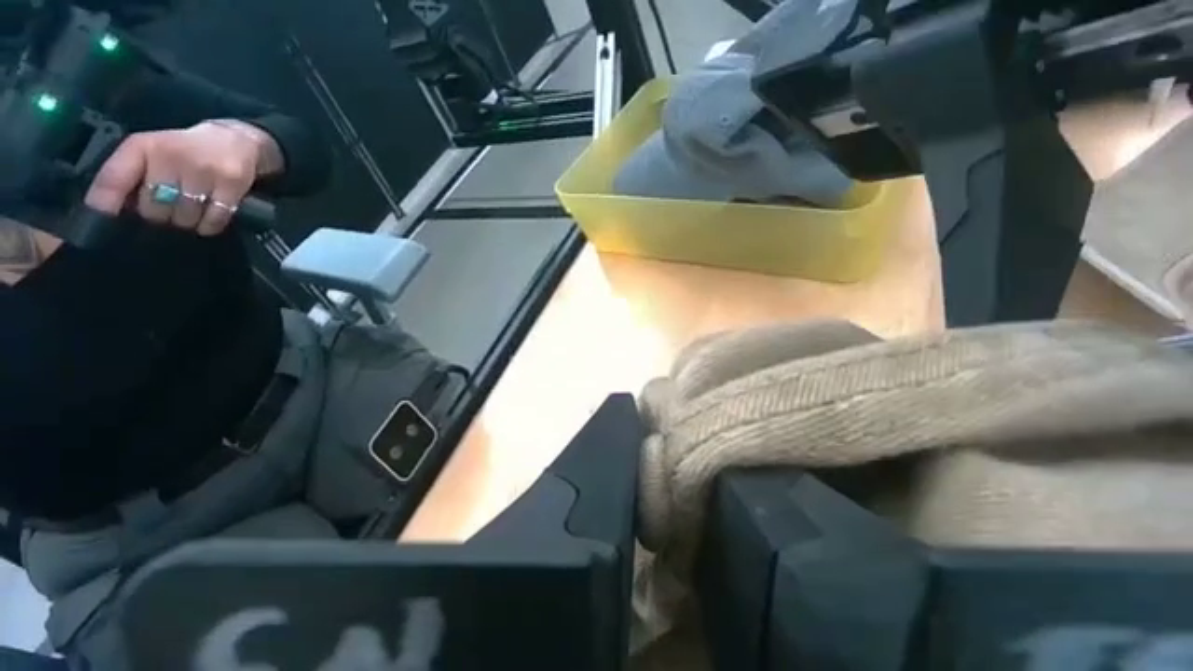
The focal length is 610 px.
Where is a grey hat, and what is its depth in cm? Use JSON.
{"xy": [711, 159], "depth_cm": 37.4}
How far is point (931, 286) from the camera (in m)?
0.390
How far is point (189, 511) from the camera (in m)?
0.722
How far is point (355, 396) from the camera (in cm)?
82.4
